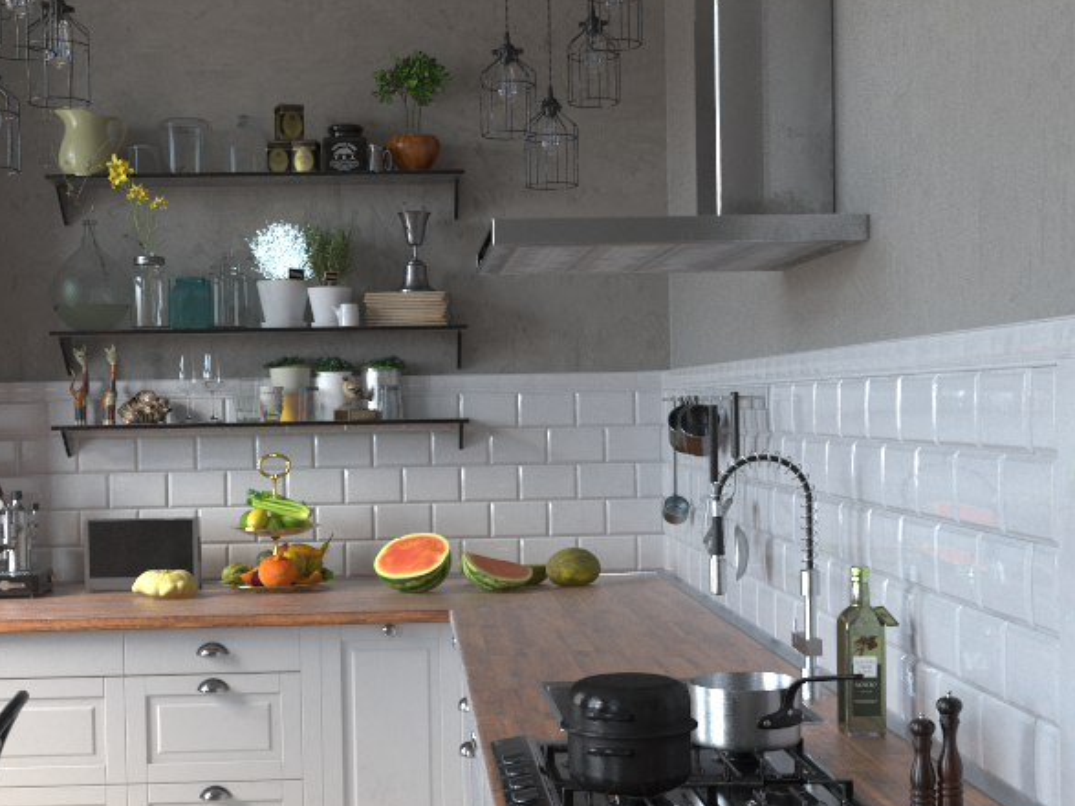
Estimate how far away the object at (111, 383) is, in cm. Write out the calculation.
Endpoints: (109, 346), (110, 425)
Real span ≈ 25.4 cm
Span in the image = sqrt((110 - 109)^2 + (425 - 346)^2) = 79 px
Focal length ≈ 1620 px
Depth = focal length * real span / span in the image = 1620 * 25.4 / 79 = 520.9 cm
